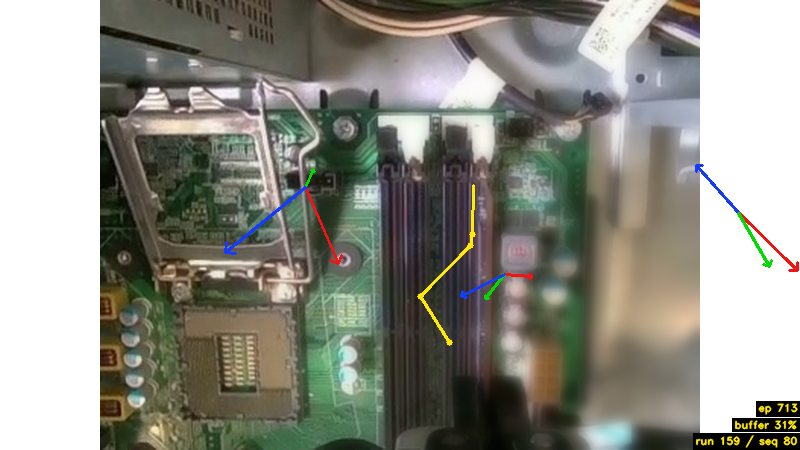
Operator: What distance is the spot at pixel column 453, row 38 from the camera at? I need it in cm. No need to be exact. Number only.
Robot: 19
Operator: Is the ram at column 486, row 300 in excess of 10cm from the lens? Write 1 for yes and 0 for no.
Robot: 1
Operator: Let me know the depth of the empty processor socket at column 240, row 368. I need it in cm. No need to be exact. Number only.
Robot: 21
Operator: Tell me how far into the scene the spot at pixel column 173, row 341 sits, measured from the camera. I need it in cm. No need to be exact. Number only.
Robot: 21
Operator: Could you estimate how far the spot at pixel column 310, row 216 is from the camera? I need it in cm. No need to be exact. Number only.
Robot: 20
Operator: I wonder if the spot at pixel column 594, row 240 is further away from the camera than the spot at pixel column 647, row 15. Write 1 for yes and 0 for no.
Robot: 1
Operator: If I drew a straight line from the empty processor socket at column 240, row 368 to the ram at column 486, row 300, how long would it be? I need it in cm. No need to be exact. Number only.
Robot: 9
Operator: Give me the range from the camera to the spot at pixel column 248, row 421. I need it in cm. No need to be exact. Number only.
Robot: 22
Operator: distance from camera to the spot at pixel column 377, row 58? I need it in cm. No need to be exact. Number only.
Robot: 20
